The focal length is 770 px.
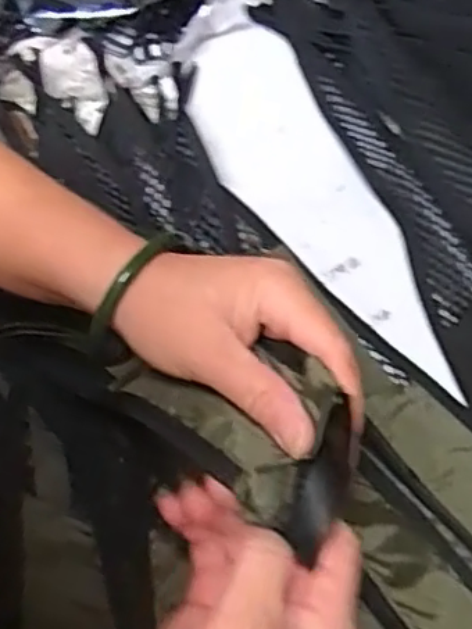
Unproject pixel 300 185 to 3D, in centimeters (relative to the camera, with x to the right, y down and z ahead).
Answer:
(4.9, -9.9, 59.1)

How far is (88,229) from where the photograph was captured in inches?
14.08

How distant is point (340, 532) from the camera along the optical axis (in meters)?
0.337

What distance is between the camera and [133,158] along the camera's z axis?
0.555 meters

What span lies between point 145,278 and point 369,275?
253 mm

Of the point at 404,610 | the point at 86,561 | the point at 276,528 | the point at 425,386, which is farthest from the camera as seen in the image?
the point at 425,386

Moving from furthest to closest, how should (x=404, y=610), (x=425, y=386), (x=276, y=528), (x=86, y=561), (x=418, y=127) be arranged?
(x=418, y=127) > (x=425, y=386) > (x=86, y=561) > (x=404, y=610) > (x=276, y=528)

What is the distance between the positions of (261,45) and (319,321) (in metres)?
0.397

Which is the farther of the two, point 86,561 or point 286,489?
point 86,561

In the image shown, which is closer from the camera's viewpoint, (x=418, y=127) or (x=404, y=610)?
(x=404, y=610)

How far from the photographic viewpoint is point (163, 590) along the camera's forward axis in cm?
41.3

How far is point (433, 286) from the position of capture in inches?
21.51

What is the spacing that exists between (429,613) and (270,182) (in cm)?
32.5

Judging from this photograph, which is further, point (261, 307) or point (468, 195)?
point (468, 195)

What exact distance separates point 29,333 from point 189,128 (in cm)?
20.0

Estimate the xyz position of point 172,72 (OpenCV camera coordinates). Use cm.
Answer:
(-5.2, -19.9, 62.0)

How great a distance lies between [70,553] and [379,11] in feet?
1.464

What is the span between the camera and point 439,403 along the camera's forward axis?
511 mm

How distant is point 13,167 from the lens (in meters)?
0.376

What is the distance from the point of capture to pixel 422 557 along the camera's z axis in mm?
420

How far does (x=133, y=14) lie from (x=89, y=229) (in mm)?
340

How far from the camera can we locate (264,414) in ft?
1.057

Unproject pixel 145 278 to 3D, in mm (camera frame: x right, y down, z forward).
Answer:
(-41, -16, 343)
